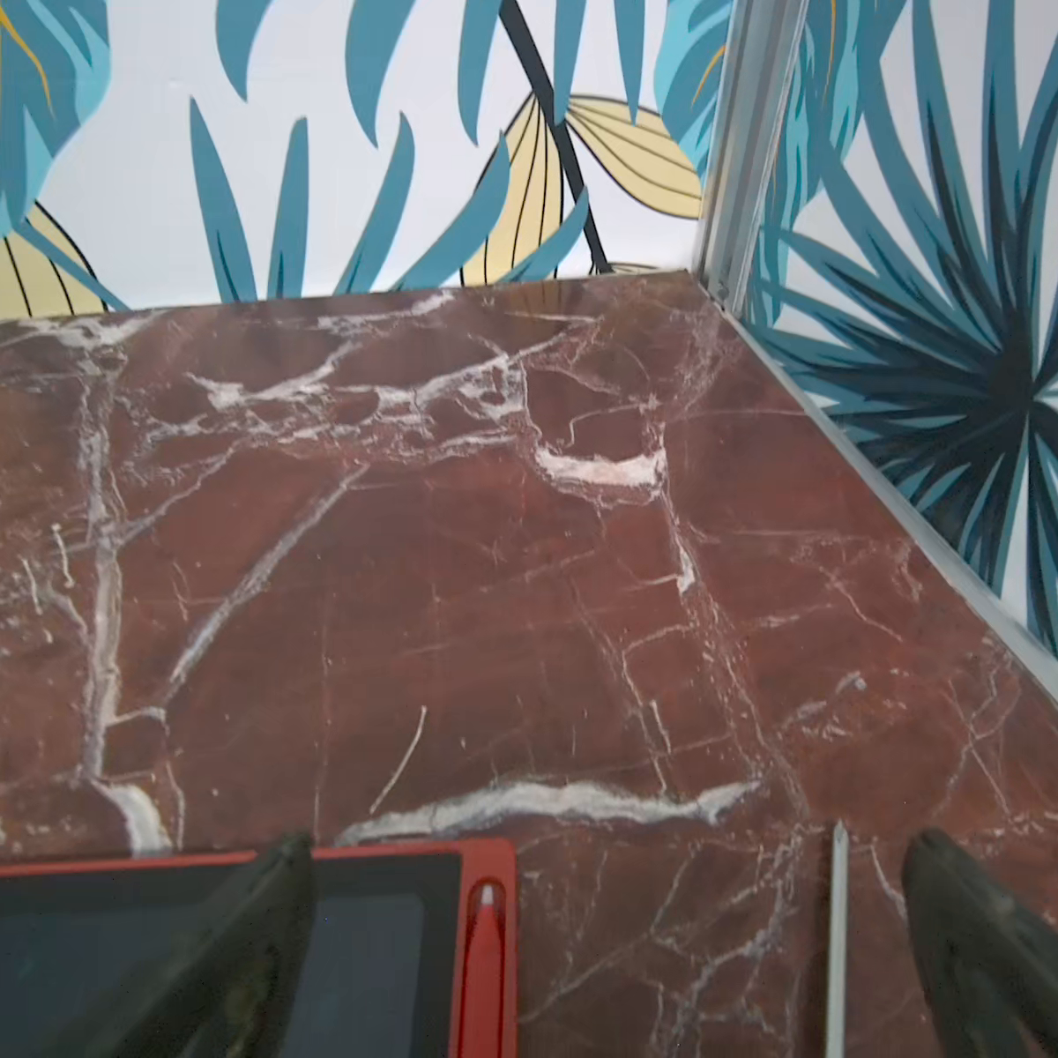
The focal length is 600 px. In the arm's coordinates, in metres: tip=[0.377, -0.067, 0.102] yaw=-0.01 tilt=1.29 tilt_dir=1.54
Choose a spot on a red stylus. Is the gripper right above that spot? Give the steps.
Red stylus: at (482, 967)
Going straight down, the gripper lands at: (586, 997)
Error right in the picture ≈ -0.027 m
Error up in the picture ≈ 0.004 m
Picture right, in the arm's axes = (cos(yaw), sin(yaw)) = (cos(-0.01), sin(-0.01)) = (1.000, -0.010)
Picture up, in the arm's axes = (-sin(yaw), cos(yaw)) = (0.010, 1.000)
Move = error right * picture right + error up * picture up = -0.027 * (1.000, -0.010) + 0.004 * (0.010, 1.000) = (-0.027, 0.004) m
Target = tip + move = (0.377, -0.067) + (-0.027, 0.004) = (0.350, -0.063) m
Length of the move = sqrt((-0.027)^2 + 0.004^2) = 0.027 m
Lined up (within 0.02 m)? 0.027 >= 0.02, so no
